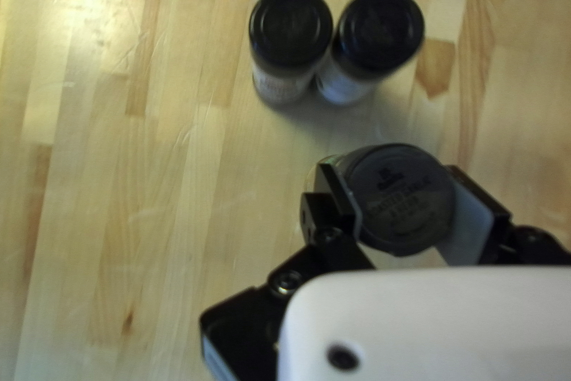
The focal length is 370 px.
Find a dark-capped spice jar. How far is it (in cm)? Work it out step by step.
Position in the image: (399, 194)
Edges: (384, 144), (420, 251)
Size in the image = sqrt((420 - 384)^2 + (251 - 144)^2) = 113 px
Real size: about 4.3 cm
Depth = focal length * real size / size in the image = 370 * 4.3 / 113 = 14.1 cm
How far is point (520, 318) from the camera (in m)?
0.075
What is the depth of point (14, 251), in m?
0.313
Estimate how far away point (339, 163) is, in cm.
16.4
